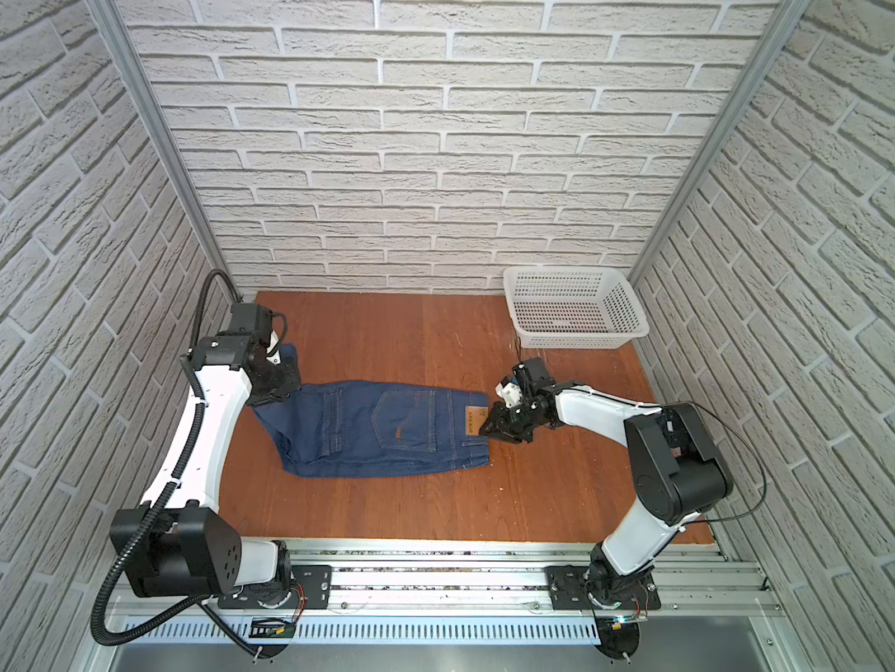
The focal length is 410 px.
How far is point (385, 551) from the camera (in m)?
0.824
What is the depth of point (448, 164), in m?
0.962
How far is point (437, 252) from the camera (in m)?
1.164
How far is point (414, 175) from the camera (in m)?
0.982
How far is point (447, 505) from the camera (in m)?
0.856
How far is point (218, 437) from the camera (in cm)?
46.4
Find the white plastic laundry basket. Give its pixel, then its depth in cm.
(553, 307), 123.0 cm
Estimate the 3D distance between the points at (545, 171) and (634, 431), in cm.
69.2
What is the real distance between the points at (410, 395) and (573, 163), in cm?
67.7
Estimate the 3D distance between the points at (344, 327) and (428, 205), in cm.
41.3
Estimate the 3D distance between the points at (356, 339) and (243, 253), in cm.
40.8
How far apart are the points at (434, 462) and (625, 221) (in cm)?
80.4
